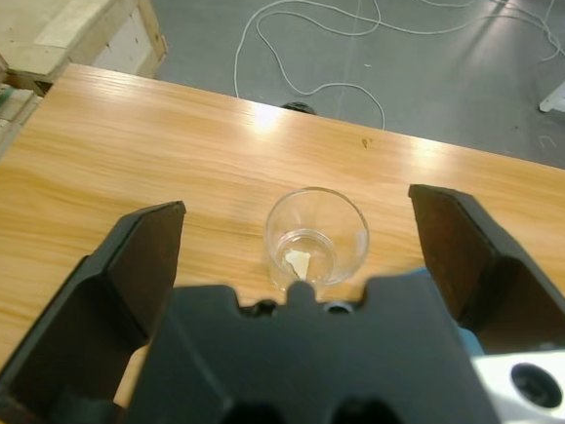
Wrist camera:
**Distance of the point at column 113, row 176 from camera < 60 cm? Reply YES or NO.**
YES.

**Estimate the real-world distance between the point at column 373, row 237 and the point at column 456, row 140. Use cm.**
128 cm.

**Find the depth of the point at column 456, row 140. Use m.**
1.30 m.

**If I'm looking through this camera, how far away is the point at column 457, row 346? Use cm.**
5 cm.

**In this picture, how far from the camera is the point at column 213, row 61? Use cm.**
144 cm.

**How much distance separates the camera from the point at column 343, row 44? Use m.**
1.55 m.

